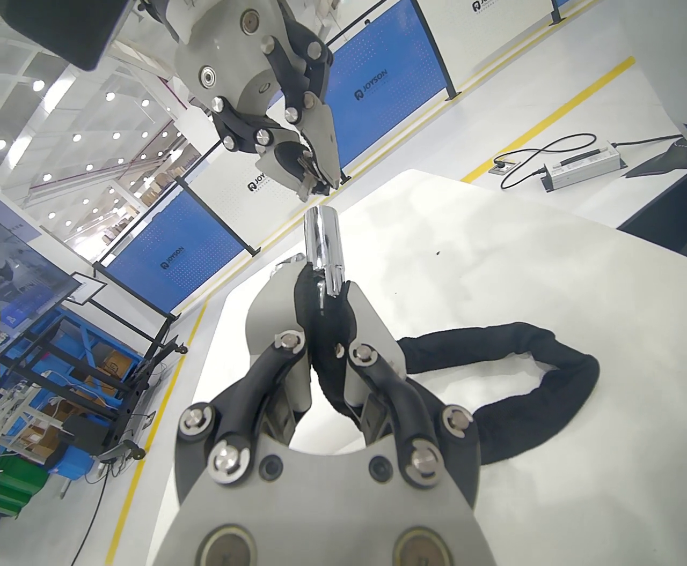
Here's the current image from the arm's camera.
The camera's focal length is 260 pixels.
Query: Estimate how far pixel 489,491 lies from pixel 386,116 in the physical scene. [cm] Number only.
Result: 326.6
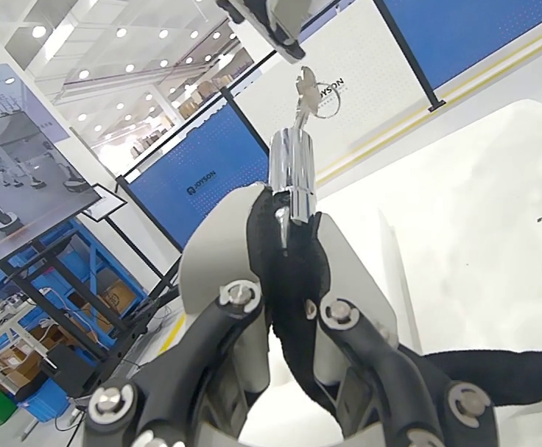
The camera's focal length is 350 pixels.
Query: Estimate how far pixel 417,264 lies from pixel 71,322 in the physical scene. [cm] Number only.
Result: 253.2
